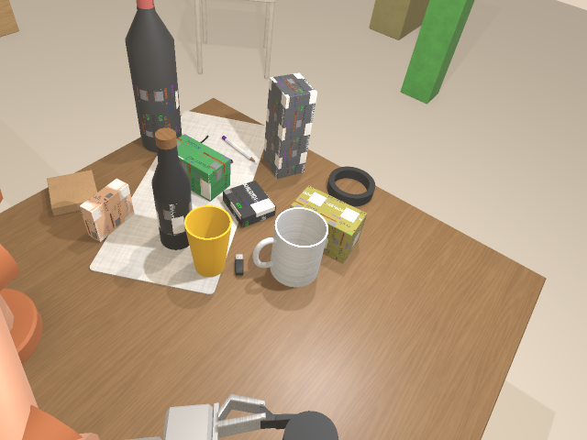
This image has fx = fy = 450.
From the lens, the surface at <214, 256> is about 72.1 cm away.
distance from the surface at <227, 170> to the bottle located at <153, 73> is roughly 22.7 cm
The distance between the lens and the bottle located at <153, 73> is 84.2 cm.
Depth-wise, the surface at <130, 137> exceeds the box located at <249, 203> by 124.1 cm.
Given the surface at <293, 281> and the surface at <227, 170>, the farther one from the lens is the surface at <227, 170>.
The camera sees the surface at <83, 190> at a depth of 85.1 cm.
